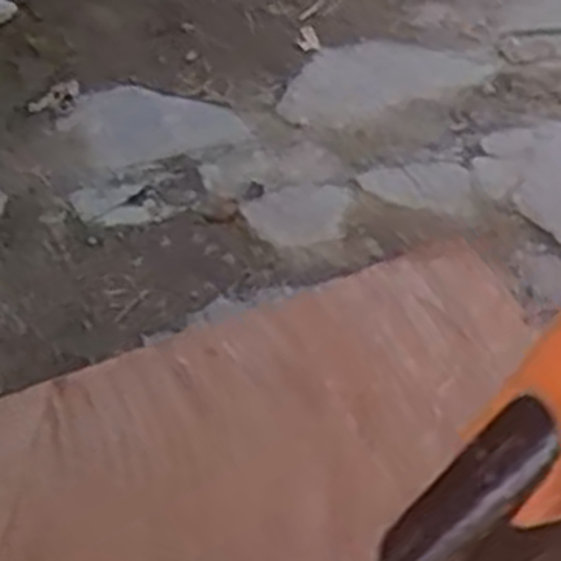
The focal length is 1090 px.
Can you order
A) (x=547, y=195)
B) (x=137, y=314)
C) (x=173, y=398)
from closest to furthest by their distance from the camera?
(x=173, y=398), (x=137, y=314), (x=547, y=195)

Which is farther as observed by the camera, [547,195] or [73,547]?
[547,195]

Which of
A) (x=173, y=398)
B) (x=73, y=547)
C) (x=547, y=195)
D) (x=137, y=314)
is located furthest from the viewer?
(x=547, y=195)

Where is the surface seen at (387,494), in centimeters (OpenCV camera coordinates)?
(5.2, 10.5, 55.7)

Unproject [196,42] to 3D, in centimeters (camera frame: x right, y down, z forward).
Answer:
(-9.5, -27.0, 121.6)

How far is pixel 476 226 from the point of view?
1.05 m

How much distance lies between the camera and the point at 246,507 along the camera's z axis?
55.3 cm

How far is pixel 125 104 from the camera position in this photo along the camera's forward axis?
1114 millimetres

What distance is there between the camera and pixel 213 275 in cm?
96.8

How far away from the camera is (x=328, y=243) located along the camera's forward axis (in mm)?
1015

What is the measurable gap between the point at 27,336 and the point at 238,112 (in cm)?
36.6

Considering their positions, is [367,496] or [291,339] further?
[291,339]

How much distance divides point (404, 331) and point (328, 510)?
0.12 metres

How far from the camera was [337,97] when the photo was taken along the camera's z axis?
118.5 centimetres

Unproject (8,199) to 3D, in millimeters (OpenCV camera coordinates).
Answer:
(-255, -75, 1004)

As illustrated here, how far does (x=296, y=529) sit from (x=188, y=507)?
0.05 metres

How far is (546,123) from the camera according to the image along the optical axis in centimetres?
117.0

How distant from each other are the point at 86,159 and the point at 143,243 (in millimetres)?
125

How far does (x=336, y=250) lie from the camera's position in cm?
101.0

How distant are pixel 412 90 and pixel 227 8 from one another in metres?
0.25

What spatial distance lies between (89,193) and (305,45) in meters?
0.36

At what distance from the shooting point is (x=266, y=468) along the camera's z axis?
56.8 cm

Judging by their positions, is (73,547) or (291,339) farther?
(291,339)
